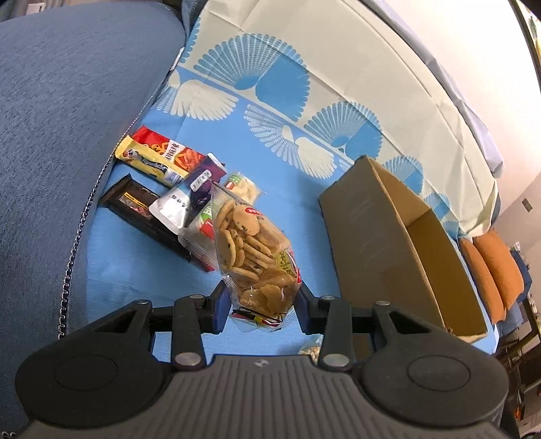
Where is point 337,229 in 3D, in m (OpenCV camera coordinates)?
(0.126, 0.006, 0.417)

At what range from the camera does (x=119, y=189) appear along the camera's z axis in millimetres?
237

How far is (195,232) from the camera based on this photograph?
0.230m

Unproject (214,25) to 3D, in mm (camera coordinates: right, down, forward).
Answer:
(-104, -419, 395)

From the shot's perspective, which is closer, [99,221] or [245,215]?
[245,215]

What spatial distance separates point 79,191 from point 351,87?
2.103 ft

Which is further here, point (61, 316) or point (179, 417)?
point (61, 316)

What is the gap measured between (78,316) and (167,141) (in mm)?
266

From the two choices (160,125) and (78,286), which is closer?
(78,286)

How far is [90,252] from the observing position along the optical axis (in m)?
0.195

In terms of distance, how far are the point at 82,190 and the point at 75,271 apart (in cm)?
6.3

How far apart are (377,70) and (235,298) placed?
2.247 feet

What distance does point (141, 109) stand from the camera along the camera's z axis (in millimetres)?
300

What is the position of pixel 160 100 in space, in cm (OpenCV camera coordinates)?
(-20.0, -24.3, 41.2)

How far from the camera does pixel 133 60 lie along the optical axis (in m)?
0.185

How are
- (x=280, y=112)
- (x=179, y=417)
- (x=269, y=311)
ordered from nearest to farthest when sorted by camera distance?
(x=179, y=417) → (x=269, y=311) → (x=280, y=112)

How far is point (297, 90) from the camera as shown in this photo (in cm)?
54.0

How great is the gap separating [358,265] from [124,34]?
0.418m

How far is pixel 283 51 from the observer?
0.470 metres

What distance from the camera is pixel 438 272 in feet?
1.533

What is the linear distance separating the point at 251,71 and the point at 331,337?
0.569 metres

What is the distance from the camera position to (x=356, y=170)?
16.58 inches

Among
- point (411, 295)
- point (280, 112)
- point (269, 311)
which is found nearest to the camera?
point (269, 311)
